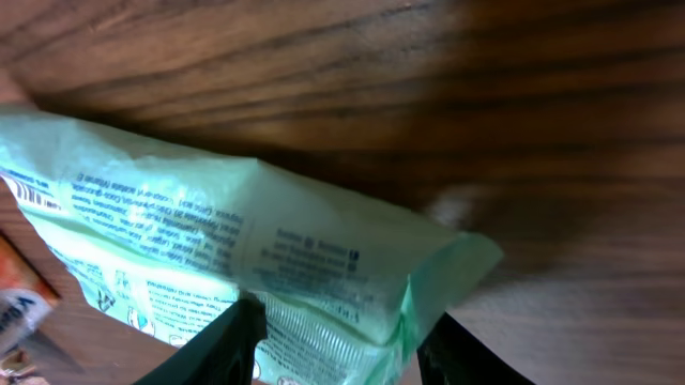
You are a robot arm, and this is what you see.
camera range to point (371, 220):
3.0 inches
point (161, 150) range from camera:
3.5 inches
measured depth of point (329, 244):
3.0 inches
